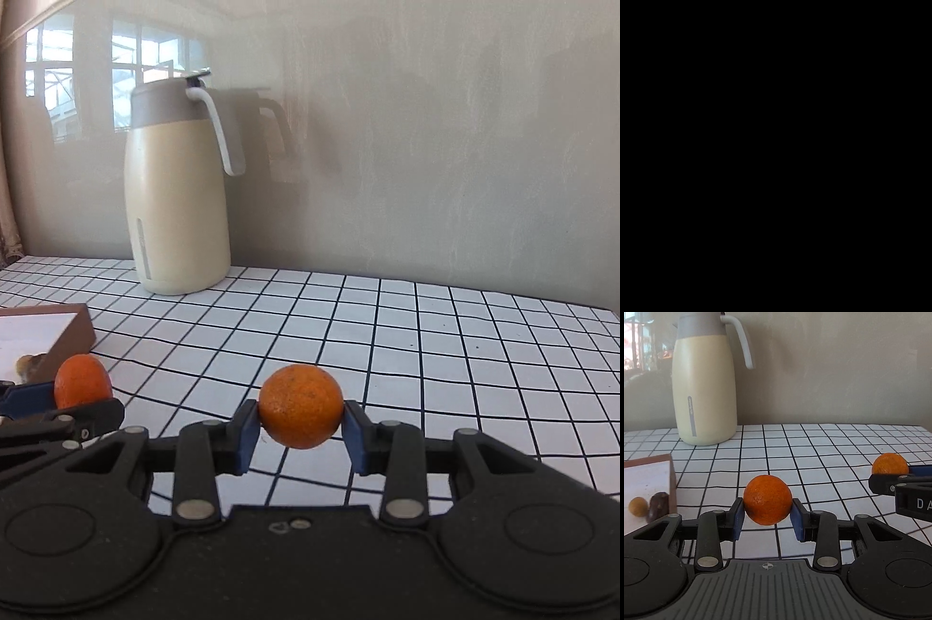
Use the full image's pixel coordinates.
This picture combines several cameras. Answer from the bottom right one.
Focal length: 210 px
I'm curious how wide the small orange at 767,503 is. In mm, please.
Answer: about 35 mm
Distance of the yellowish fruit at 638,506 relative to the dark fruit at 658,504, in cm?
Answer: about 4.7 cm
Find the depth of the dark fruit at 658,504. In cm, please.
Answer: about 20.0 cm
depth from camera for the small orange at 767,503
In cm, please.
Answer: about 13.5 cm
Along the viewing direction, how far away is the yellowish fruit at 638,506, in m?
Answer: about 0.216 m
